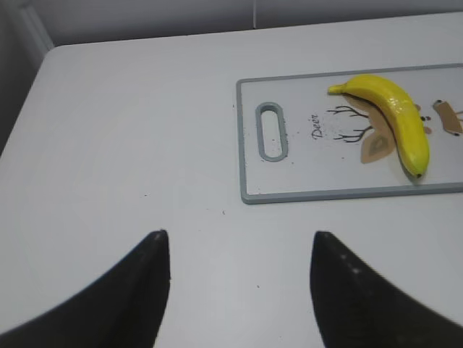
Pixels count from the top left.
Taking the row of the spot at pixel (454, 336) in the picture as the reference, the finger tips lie above it.
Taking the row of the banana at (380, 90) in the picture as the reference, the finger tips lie below it.
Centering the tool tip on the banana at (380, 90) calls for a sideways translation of 19.9 centimetres to the right.
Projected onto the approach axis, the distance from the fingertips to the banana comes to 39.9 centimetres.
